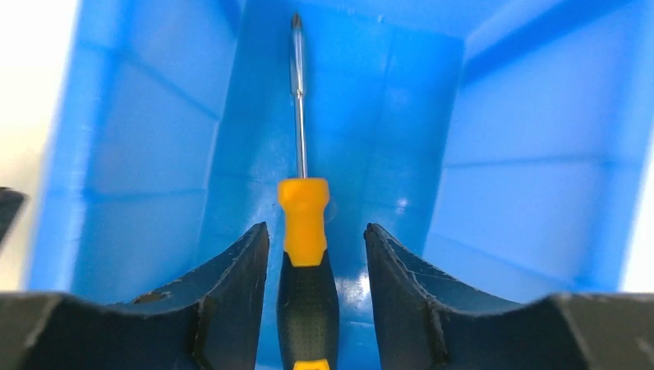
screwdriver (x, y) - (302, 214)
